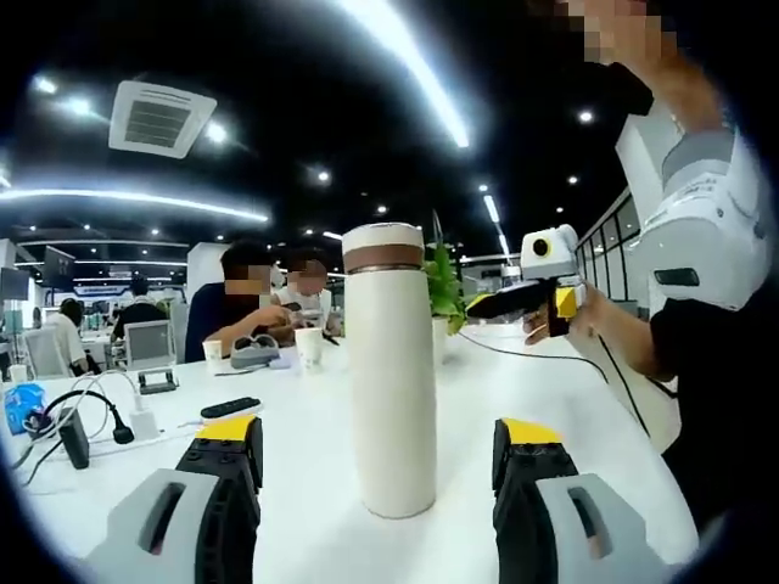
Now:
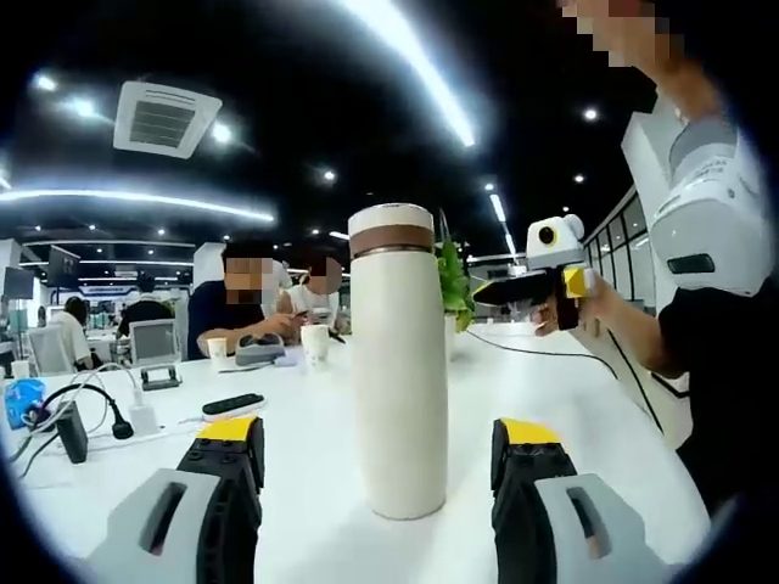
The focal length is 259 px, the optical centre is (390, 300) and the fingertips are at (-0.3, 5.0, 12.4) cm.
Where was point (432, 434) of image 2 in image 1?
[422, 437]
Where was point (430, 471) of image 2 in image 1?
[420, 472]
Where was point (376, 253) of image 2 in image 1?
[369, 271]
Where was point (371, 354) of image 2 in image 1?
[366, 365]
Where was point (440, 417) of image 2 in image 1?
[428, 421]
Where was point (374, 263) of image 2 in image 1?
[367, 280]
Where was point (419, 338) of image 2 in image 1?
[410, 350]
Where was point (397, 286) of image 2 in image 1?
[389, 302]
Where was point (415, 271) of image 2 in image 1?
[406, 288]
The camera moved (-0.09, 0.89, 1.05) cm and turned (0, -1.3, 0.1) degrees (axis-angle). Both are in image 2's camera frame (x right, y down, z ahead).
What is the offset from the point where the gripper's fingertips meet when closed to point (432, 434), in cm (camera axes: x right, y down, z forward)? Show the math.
Match in image 1: (422, 437)
Lens distortion: too large to triangulate
Depth by eye ≈ 15.0 cm
Right of the camera ≈ 2.7 cm
Down from the camera ≈ 8.7 cm
From the fingertips = (right, down, depth) - fingertips = (2.7, 8.7, 15.0) - (-0.3, 5.0, 12.4) = (3.0, 3.7, 2.6) cm
Would closing now pinch that exact spot? no
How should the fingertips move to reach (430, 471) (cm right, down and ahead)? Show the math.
Match in image 1: (420, 472)
Lens distortion: too large to triangulate
Depth by eye ≈ 14.7 cm
Right of the camera ≈ 2.7 cm
Down from the camera ≈ 11.7 cm
From the fingertips = (right, down, depth) - fingertips = (2.7, 11.7, 14.7) - (-0.3, 5.0, 12.4) = (3.0, 6.7, 2.3) cm
Would closing now pinch that exact spot? no
